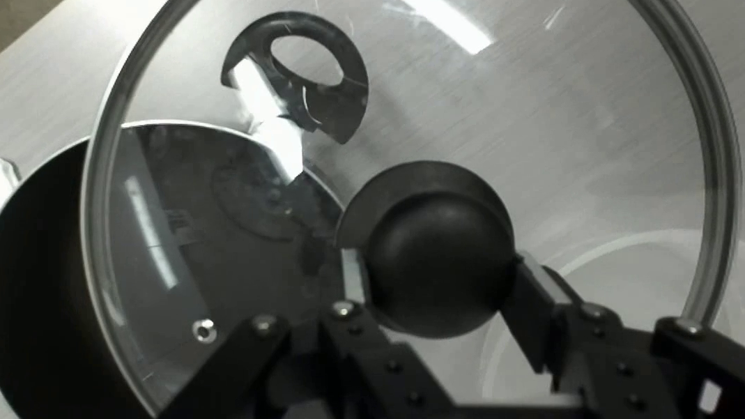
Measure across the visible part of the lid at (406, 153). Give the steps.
True span ≈ 23.6 cm
Endpoints: (82, 209), (726, 99)
Span in the image = sqrt((726 - 82)^2 + (209 - 99)^2) = 653 px
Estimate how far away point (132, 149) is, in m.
0.185
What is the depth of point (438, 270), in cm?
14.3
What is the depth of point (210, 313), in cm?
19.6
